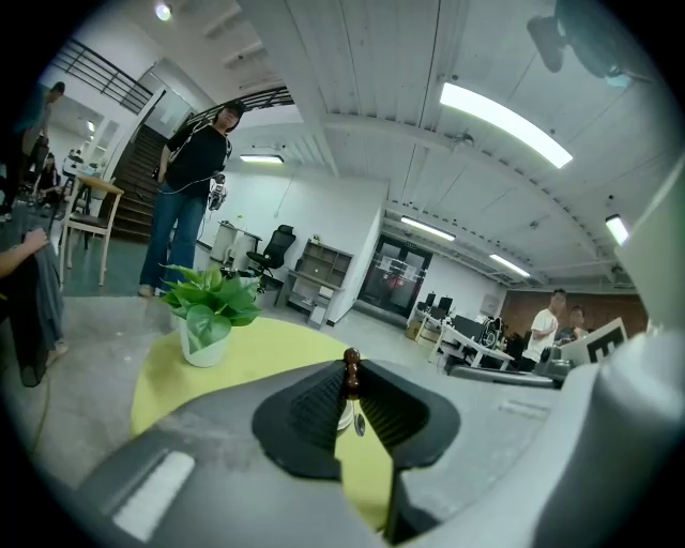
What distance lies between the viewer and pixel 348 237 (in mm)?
2742

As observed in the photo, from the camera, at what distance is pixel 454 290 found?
4024 millimetres

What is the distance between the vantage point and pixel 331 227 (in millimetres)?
2788

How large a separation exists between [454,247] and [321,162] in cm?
369.9

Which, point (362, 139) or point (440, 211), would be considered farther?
point (440, 211)

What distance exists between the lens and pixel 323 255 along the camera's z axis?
2753mm

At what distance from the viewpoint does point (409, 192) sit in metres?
2.734

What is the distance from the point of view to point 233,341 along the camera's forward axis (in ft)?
1.104

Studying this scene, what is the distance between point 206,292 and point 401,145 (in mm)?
2532

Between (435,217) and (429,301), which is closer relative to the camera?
(435,217)

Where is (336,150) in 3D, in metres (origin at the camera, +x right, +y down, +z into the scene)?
(-0.147, -2.063, 2.250)

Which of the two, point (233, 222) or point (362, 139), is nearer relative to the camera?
point (362, 139)

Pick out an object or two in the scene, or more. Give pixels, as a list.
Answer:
- spoon handle (351, 364)

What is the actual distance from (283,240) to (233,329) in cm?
261.9

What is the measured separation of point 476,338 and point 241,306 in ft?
7.747

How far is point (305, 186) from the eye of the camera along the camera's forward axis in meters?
2.932

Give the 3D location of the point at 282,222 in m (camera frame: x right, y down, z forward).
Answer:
(-1.236, -1.051, 2.933)

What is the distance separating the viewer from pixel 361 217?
2734 millimetres
